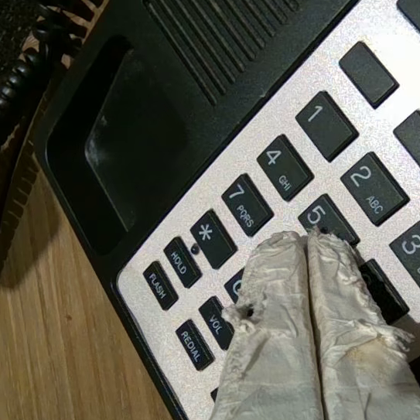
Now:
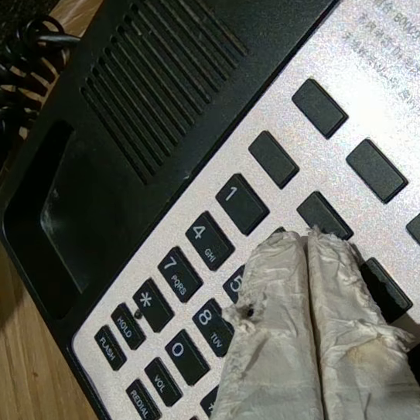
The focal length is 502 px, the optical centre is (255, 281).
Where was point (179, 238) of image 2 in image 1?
[248, 164]
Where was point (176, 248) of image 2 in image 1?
[245, 175]
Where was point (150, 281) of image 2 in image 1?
[211, 212]
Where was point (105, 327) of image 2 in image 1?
[156, 263]
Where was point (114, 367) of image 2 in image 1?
[164, 306]
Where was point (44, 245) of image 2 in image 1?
[88, 177]
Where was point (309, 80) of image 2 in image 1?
out of view
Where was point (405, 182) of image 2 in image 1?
out of view
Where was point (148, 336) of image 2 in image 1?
[204, 272]
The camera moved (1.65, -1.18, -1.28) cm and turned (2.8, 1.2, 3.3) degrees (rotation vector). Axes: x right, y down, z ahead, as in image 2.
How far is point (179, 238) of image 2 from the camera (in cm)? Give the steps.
Same point in image 1: (248, 164)
Lens distortion: small
Corrected for the turn = (248, 164) rotated by (-2.8, -1.2, -3.3) degrees = (232, 190)
Disparity in x = 232 - 179 = 53 px
Pixels from centre = 232 - 255 = -23 px
Depth = (focal length * move right - pixels from centre * move ahead) / disparity = (502 * 1.65 - (-23) * (-1.28)) / 53 = (828.3 - 29.44) / 53 = 798.86 / 53 = 15.1 cm
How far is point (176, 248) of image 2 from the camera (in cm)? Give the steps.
Same point in image 1: (245, 175)
Lens distortion: small
Corrected for the turn = (245, 175) rotated by (-2.8, -1.2, -3.3) degrees = (229, 201)
Disparity in x = 229 - 176 = 53 px
Pixels from centre = 229 - 255 = -26 px
Depth = (focal length * move right - pixels from centre * move ahead) / disparity = (502 * 1.65 - (-26) * (-1.28)) / 53 = (828.3 - 33.28) / 53 = 795.02 / 53 = 15.0 cm
